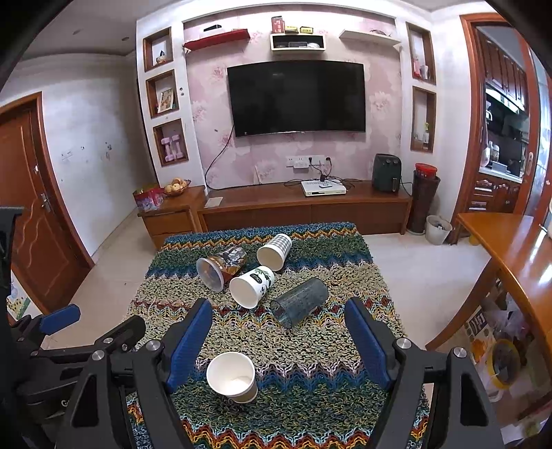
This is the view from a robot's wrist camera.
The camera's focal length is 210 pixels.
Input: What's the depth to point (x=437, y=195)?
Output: Roughly 1.61 m from the viewpoint.
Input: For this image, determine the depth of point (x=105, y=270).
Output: Its depth is about 1.57 m.
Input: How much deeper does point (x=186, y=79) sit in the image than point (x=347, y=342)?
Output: 0.80 m farther.
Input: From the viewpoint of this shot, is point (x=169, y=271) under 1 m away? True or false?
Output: true
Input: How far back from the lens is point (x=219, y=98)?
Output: Its depth is about 1.36 m.
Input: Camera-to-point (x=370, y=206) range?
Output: Close to 1.51 m.
